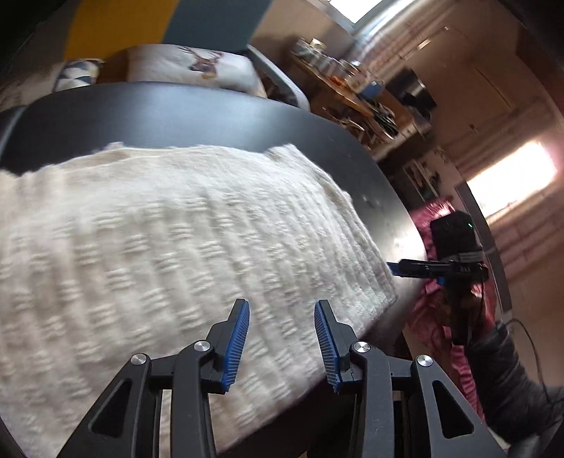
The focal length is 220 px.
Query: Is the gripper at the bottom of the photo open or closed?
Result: It is open
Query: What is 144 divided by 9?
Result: 144 divided by 9 is 16.
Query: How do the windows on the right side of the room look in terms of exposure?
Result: They are overexposed, appearing as bright white areas.
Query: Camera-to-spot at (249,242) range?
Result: roughly 17.4 cm
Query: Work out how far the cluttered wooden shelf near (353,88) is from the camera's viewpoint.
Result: roughly 118.6 cm
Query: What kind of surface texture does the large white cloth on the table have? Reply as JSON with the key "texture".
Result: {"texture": "bumpy, ribbed"}
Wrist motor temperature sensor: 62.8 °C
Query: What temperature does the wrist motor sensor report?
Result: The wrist motor sensor reports 62.8 °C.
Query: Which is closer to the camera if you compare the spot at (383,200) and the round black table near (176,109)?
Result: the round black table near (176,109)
